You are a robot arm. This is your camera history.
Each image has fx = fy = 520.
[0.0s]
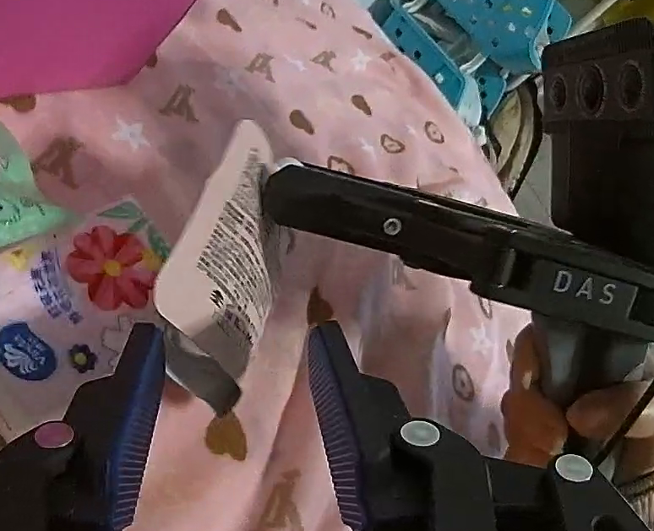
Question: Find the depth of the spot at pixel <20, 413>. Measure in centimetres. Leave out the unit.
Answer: 10.9

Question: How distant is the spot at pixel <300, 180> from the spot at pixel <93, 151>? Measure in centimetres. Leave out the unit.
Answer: 9.2

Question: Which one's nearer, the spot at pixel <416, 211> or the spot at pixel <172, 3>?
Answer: spot at pixel <416, 211>

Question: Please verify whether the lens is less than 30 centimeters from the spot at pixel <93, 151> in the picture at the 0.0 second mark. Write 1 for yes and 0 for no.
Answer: 1

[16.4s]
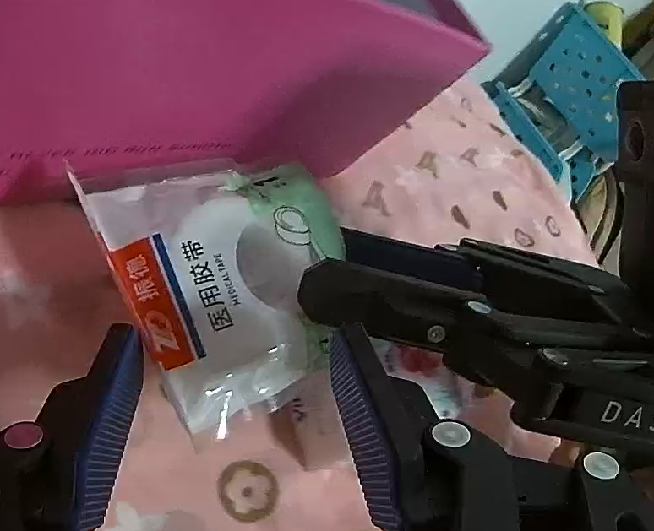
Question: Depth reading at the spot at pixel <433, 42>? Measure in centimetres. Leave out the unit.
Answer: 17.4

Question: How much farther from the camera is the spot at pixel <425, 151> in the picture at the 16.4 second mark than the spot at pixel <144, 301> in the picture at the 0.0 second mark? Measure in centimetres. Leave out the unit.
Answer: 20.1

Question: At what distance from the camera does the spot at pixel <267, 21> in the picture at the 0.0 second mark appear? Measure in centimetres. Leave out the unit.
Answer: 31.6

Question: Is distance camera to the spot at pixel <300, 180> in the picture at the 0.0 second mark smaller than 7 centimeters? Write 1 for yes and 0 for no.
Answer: 0

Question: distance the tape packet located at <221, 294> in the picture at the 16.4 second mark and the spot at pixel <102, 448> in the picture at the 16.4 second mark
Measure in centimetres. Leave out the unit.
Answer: 6.4

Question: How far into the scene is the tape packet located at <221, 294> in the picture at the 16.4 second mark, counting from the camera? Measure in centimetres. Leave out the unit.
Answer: 13.9

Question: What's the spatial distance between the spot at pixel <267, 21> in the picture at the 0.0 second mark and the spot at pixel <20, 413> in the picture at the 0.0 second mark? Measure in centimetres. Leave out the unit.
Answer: 29.0

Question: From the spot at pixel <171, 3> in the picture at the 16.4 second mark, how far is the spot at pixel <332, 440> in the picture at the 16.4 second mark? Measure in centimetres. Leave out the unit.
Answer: 13.8

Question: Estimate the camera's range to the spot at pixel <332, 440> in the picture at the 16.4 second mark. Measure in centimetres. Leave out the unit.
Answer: 16.6

